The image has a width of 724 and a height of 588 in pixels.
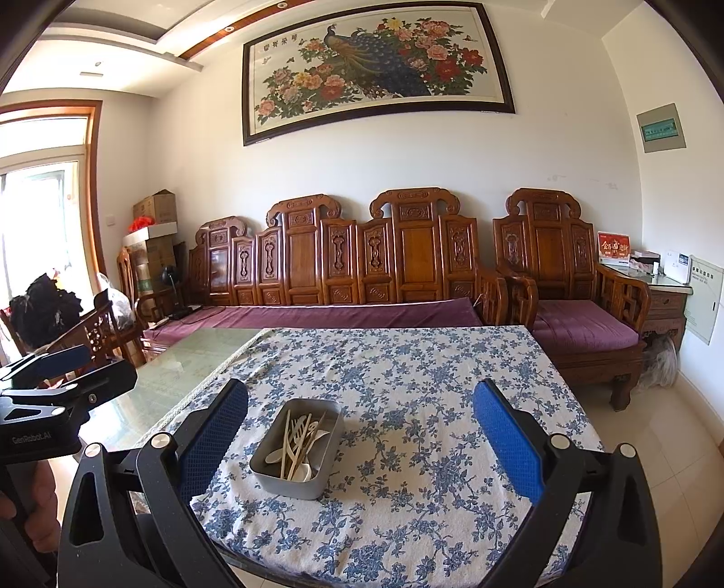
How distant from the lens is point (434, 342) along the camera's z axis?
84.8 cm

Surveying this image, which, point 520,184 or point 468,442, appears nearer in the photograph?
point 468,442

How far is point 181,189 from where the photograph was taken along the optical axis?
1.878 metres

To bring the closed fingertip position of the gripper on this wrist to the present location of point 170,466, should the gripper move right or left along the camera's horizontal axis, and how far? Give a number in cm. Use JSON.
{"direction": "left", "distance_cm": 5.9}

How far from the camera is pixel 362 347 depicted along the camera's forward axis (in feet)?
2.857

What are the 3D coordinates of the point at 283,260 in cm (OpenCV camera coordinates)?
(-49.9, -29.3, 176.3)

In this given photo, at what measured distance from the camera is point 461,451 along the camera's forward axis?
1.414 feet

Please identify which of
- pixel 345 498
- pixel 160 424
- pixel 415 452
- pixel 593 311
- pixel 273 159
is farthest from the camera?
pixel 273 159

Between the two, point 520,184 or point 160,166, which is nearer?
point 520,184

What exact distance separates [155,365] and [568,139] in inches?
97.54

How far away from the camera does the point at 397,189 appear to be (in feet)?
4.999

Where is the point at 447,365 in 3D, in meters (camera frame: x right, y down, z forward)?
(0.237, 0.162, 0.718)

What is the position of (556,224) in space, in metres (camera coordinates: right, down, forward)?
(1.173, -0.486, 1.310)

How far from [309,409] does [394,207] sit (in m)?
1.309

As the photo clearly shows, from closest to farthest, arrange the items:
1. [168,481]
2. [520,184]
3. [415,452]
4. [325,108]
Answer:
[168,481] < [415,452] < [520,184] < [325,108]

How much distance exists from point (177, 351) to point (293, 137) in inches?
58.67

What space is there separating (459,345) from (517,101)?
1.600m

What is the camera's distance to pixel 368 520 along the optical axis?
32.0cm

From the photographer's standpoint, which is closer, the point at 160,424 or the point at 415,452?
the point at 415,452

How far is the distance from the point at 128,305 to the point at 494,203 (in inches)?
102.43

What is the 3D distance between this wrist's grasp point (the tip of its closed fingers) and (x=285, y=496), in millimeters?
387

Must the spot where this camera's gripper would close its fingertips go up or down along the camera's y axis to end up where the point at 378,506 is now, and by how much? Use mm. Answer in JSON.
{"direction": "down", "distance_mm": 270}

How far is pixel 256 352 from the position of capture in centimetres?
89.6

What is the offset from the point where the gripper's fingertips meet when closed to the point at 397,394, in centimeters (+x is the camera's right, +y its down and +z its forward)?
(8.6, 17.1, 49.3)

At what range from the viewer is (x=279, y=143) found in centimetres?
161.2

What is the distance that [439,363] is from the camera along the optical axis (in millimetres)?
728

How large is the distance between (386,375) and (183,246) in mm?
2143
